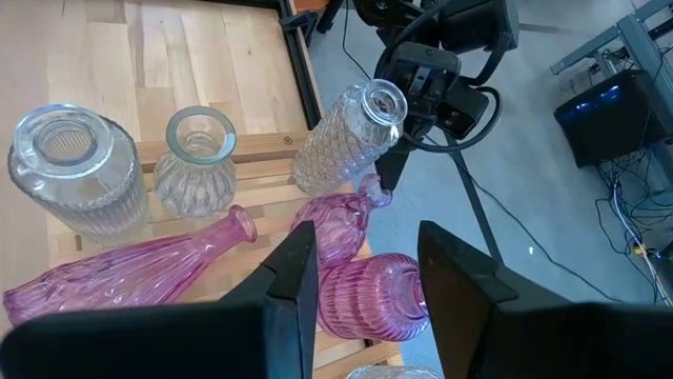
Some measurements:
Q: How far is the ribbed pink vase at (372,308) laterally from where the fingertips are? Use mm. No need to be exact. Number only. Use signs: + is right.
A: +14
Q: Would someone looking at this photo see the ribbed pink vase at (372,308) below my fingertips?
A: yes
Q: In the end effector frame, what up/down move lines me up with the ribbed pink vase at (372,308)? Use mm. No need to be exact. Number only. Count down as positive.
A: +100
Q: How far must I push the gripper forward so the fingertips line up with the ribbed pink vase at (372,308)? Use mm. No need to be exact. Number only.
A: 89
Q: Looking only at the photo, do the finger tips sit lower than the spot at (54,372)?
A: no
